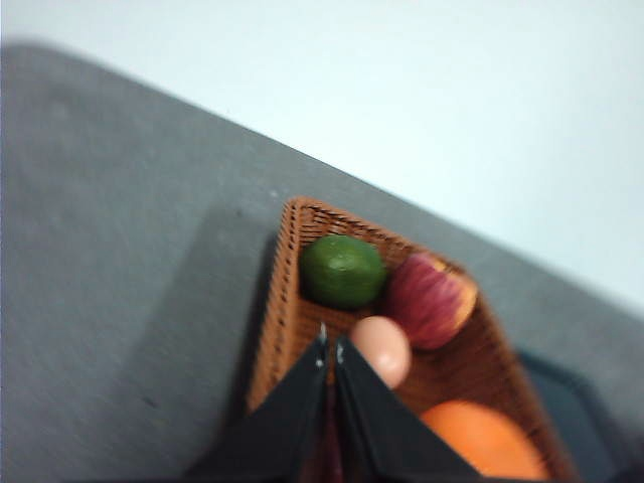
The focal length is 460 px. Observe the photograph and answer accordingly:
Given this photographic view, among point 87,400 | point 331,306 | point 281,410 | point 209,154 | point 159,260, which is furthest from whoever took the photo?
point 209,154

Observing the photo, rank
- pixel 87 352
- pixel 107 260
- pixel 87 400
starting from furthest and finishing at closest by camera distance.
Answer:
pixel 107 260 > pixel 87 352 > pixel 87 400

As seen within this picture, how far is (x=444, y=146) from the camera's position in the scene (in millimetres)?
732

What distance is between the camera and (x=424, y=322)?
35.9cm

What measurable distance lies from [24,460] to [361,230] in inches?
11.71

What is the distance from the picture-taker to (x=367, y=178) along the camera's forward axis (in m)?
0.757

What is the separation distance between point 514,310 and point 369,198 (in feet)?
0.858

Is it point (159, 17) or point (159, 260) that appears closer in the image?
point (159, 260)

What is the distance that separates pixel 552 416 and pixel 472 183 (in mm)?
426

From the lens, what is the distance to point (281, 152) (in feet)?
2.270

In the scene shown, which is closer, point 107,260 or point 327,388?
point 327,388

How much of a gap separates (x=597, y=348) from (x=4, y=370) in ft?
2.171

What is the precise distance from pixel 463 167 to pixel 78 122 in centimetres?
54.9

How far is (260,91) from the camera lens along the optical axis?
0.688 m

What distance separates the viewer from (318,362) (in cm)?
10.8

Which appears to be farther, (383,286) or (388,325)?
(383,286)

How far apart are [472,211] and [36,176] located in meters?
0.636

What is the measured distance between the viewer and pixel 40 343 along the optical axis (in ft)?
0.806

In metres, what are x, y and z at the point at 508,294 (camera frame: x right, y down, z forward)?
(0.244, 0.075, 0.644)

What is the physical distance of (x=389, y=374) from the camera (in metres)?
0.296

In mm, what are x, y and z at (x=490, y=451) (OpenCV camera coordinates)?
(79, 107, 234)

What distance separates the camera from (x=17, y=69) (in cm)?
50.6

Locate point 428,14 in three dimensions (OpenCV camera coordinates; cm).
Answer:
(12.9, -31.5, 63.9)
